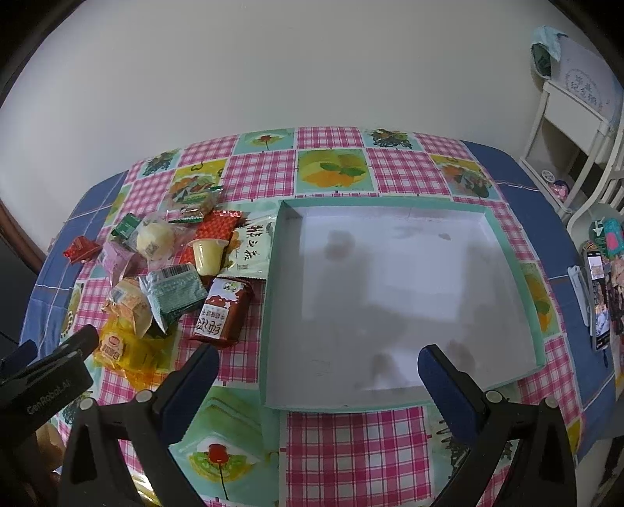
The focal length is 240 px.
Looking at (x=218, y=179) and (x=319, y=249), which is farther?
(x=218, y=179)

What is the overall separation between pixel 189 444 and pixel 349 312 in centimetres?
21.0

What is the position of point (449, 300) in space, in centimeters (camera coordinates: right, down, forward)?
(14.6, 2.9, 23.4)

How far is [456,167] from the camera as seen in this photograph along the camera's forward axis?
14.29 inches

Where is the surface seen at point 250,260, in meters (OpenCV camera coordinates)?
(-0.073, -0.016, 0.258)

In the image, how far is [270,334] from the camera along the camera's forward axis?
22.2 centimetres

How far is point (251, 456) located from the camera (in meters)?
0.160

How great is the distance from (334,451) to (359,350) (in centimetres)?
9.7

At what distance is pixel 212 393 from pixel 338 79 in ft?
1.759

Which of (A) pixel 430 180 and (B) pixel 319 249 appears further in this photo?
(A) pixel 430 180

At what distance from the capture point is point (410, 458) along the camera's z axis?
0.152m

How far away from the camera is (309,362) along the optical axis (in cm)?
21.1

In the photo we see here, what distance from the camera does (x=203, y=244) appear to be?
24.7 cm

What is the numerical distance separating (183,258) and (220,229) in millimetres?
63

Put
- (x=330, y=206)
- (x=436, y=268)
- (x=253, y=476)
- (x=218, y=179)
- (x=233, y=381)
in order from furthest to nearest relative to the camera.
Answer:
(x=218, y=179)
(x=330, y=206)
(x=436, y=268)
(x=233, y=381)
(x=253, y=476)

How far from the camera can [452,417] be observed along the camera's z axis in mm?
66

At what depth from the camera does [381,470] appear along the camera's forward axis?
148 millimetres
